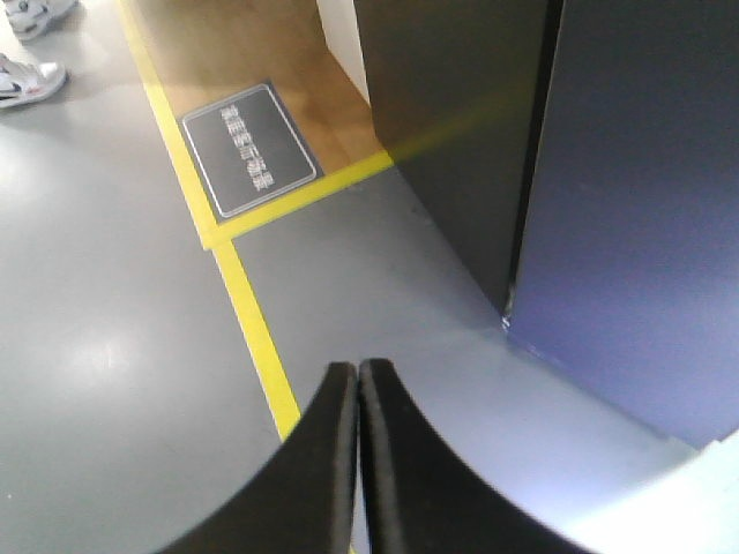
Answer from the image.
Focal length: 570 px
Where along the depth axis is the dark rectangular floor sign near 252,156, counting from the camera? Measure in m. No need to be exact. 1.53 meters
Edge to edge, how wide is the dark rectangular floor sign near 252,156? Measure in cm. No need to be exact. 29 centimeters
